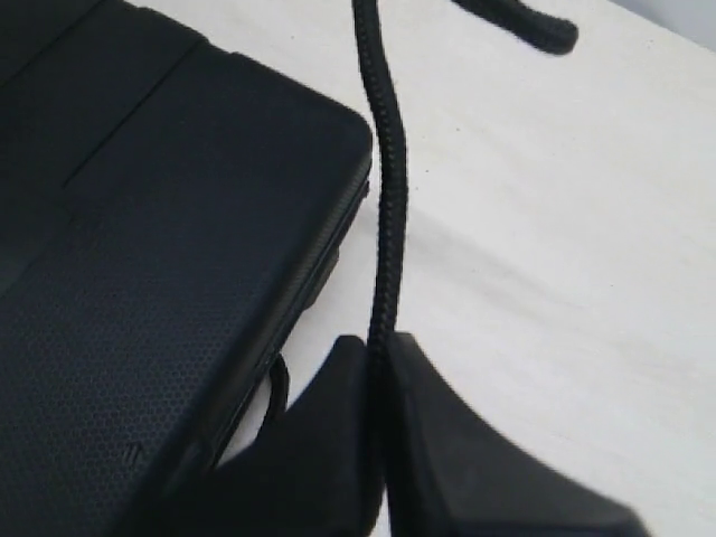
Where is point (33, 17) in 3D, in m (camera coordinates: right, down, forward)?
(-0.118, -0.083, 0.202)

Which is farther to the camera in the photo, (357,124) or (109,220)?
(357,124)

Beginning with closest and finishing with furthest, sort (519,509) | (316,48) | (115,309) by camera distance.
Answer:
(519,509) < (115,309) < (316,48)

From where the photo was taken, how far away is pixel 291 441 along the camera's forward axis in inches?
2.92

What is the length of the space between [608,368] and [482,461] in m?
0.201

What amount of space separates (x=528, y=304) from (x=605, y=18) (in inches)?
9.02

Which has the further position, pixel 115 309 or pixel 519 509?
pixel 115 309

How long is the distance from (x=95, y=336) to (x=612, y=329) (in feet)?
0.702

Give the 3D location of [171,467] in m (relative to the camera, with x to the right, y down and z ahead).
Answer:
(-0.048, 0.057, 0.144)

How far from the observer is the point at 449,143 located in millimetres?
291

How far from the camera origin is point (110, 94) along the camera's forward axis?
191mm

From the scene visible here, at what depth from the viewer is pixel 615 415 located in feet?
0.766

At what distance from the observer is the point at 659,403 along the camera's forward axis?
240 mm

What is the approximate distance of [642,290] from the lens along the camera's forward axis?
0.267 meters

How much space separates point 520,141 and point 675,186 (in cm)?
8.9

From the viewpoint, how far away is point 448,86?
31.1 cm

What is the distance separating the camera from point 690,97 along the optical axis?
0.345 m

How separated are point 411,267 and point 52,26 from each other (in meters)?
0.169

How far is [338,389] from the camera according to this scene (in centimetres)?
9.0

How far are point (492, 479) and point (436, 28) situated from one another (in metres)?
0.313

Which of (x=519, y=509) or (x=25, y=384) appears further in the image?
(x=25, y=384)

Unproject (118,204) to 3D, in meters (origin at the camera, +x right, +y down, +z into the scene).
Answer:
(-0.074, -0.013, 0.173)

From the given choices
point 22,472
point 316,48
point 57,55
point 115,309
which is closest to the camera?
point 22,472
